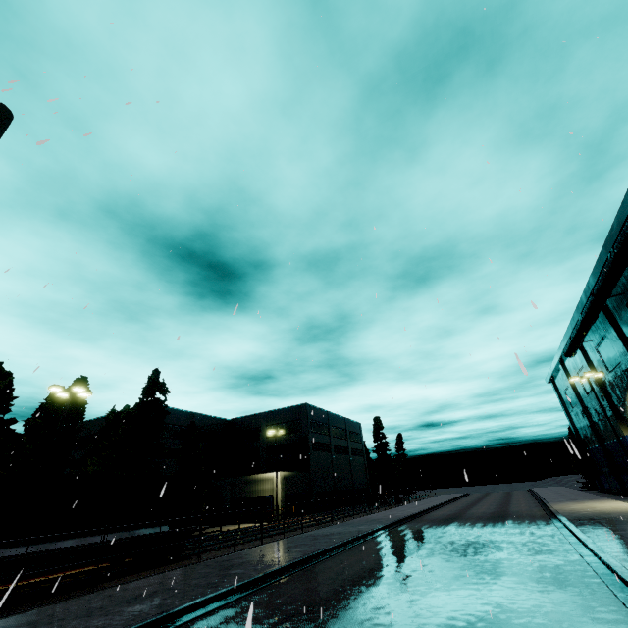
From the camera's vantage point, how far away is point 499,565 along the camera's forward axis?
38.5ft

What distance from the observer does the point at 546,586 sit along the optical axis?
362 inches

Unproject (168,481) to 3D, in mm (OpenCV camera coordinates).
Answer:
(-8063, 9258, 17375)

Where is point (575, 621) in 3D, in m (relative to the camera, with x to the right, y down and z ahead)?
(5.76, 6.78, 6.92)

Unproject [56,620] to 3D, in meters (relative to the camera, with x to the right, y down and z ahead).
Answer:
(-7.41, 8.83, 9.04)

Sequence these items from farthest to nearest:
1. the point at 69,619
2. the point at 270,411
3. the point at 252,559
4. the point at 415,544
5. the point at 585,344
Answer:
1. the point at 270,411
2. the point at 585,344
3. the point at 415,544
4. the point at 252,559
5. the point at 69,619

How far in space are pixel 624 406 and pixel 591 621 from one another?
1232 inches

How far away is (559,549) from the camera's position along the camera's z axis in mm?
13438

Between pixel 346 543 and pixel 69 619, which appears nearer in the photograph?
pixel 69 619

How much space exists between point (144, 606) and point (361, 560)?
916 cm

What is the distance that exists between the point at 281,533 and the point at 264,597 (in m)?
15.3

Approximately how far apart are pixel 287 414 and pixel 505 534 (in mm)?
37245

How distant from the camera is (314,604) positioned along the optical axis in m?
9.34

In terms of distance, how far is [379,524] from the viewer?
25125 mm

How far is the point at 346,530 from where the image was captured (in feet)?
76.3

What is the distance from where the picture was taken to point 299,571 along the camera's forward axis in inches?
531

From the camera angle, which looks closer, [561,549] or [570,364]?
[561,549]

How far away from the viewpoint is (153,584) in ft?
40.2

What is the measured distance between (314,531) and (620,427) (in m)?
30.1

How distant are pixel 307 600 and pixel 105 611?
6.08 meters

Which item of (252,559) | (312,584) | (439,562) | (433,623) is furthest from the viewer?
(252,559)

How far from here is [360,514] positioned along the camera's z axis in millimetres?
35406

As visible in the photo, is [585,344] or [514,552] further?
[585,344]
